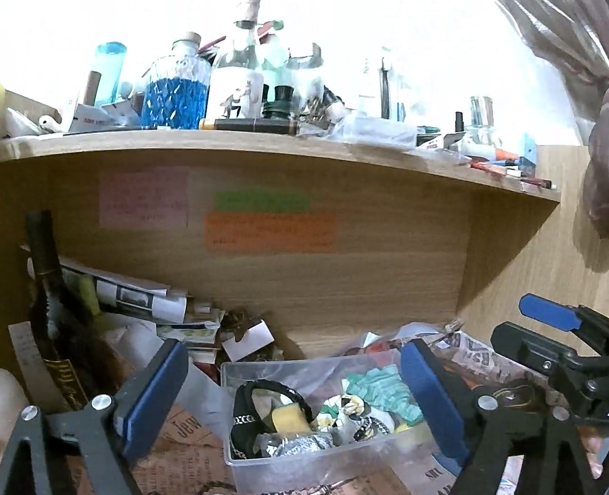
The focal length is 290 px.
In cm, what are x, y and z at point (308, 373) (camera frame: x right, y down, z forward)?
(0.6, 17.9, 38.9)

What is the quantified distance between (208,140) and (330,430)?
307 millimetres

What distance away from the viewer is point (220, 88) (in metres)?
0.23

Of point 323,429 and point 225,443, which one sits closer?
point 225,443

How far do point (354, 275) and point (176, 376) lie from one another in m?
0.44

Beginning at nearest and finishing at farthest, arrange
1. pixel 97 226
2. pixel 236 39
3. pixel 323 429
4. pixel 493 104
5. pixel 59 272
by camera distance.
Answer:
1. pixel 59 272
2. pixel 236 39
3. pixel 323 429
4. pixel 97 226
5. pixel 493 104

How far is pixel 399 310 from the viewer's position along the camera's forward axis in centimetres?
55.8

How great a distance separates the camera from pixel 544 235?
37.8cm

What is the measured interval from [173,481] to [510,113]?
812 mm

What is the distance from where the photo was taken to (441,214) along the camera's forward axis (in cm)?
53.6

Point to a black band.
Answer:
(248, 412)

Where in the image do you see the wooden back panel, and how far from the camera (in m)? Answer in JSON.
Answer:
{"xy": [342, 279], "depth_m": 0.509}

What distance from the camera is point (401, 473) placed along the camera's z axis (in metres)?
0.25

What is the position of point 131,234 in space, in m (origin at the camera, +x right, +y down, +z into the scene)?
(-0.268, -0.024, 0.395)

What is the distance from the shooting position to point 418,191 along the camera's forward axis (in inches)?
20.10

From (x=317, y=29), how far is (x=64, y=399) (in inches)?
24.64

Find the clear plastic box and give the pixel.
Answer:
[295, 459]

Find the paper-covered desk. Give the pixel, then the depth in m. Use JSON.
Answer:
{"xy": [220, 492], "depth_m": 0.216}

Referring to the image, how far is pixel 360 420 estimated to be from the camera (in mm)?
279

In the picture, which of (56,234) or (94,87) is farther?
(56,234)

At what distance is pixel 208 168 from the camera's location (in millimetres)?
410
